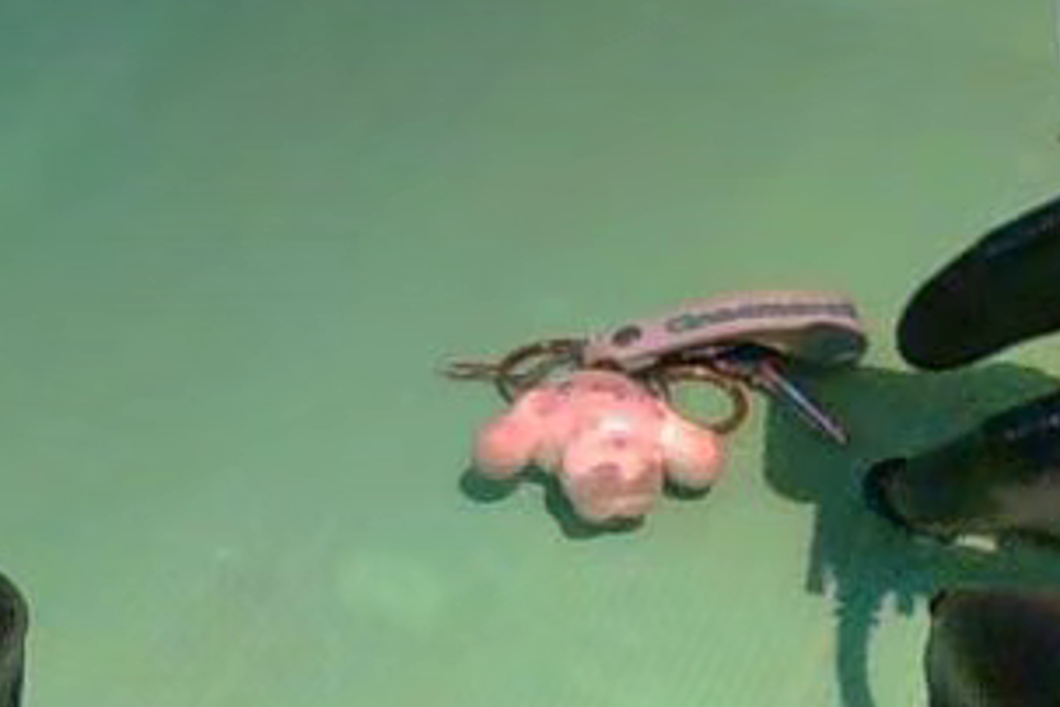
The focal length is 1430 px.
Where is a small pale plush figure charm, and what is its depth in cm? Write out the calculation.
Pixel: (592, 428)
Edges: (511, 406), (696, 489)
Size in pixels = sqrt((696 - 511)**2 + (489 - 406)**2) = 203 px
Actual size ~ 4.5 cm
Distance = focal length * actual size / size in pixels = 1430 * 4.5 / 203 = 31.7 cm
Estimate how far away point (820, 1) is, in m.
0.454
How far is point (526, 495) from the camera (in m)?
0.323
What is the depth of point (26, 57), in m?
0.464
